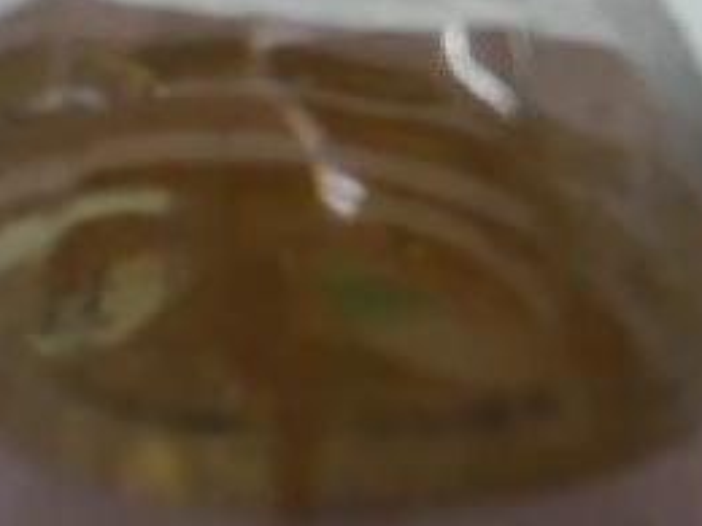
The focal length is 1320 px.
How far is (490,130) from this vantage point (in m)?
0.392

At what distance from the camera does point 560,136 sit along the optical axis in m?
0.393

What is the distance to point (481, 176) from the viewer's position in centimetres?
37.3

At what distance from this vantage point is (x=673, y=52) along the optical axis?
17.51 inches

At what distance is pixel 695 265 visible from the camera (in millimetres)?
352

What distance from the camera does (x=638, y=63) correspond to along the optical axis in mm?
432

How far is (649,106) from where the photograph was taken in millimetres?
412

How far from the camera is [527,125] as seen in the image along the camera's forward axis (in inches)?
15.61

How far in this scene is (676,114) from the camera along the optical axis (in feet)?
1.346

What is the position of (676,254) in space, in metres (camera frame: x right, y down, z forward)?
(0.083, -0.003, 0.355)
